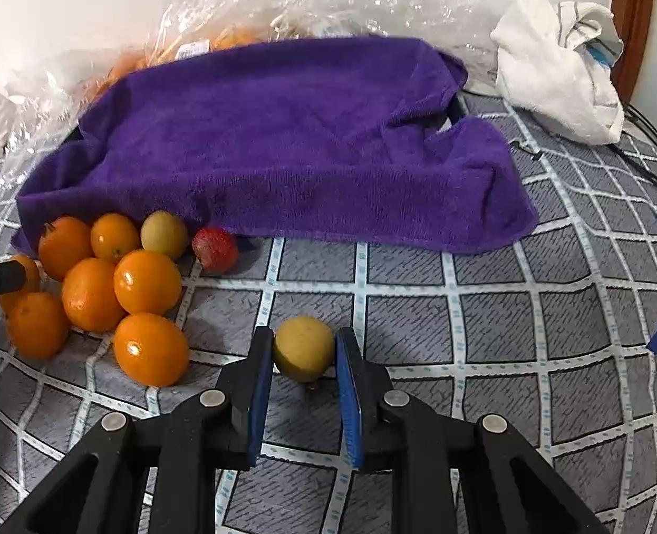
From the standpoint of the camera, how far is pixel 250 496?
9.8cm

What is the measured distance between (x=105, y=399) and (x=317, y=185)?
14.7cm

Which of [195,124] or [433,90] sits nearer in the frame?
[433,90]

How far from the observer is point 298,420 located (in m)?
0.115

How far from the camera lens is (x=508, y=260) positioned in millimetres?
148

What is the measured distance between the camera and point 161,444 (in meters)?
0.061

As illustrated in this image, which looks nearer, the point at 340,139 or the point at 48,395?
the point at 48,395

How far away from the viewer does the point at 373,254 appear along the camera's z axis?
6.20 inches

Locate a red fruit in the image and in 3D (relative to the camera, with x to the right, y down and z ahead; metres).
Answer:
(216, 249), at (-0.053, -0.008, 0.148)

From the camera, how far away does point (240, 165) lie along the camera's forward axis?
0.649 ft

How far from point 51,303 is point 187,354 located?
0.097m

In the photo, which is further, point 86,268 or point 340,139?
point 340,139

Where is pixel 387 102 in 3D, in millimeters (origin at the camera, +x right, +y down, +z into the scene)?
(48, -127, 227)

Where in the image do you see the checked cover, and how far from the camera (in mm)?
(535,318), 128 mm

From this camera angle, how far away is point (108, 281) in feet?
0.436

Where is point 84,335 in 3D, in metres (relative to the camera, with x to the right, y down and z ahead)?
(-0.135, 0.040, 0.140)

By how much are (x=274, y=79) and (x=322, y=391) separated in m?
0.272

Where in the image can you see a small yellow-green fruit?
[304,349]

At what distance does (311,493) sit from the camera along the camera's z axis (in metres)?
0.098

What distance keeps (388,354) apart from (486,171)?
9.3cm

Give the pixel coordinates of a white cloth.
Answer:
(561, 65)
